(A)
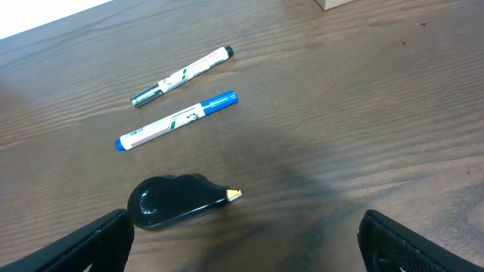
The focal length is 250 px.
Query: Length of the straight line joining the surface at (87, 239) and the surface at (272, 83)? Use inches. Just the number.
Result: 9.2
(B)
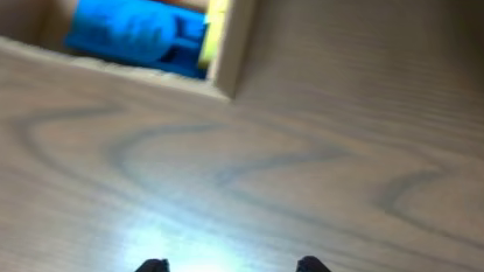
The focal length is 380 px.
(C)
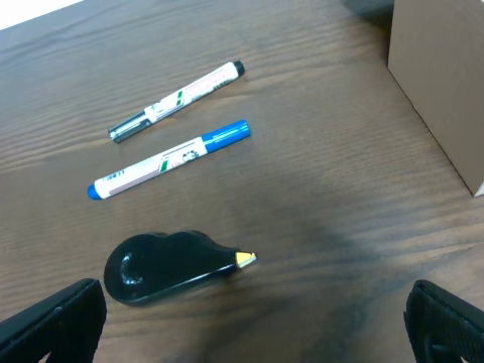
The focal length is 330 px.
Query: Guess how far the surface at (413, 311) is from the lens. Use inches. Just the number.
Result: 3.6
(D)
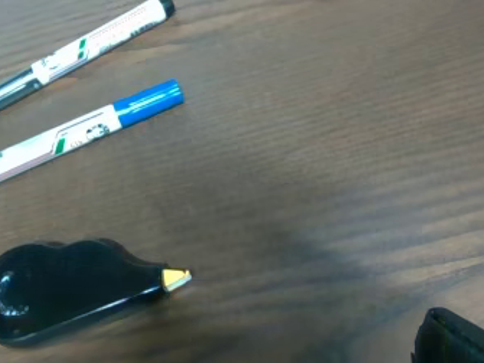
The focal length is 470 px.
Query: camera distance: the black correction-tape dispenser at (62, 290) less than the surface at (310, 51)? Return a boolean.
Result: true
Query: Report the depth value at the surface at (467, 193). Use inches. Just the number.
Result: 8.4
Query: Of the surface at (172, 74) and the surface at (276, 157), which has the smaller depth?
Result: surface at (276, 157)
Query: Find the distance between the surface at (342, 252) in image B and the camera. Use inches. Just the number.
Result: 12.5
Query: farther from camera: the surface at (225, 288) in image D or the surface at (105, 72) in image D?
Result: surface at (105, 72) in image D
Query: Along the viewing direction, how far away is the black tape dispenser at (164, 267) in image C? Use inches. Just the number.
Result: 8.0
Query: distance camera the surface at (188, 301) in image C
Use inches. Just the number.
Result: 8.1
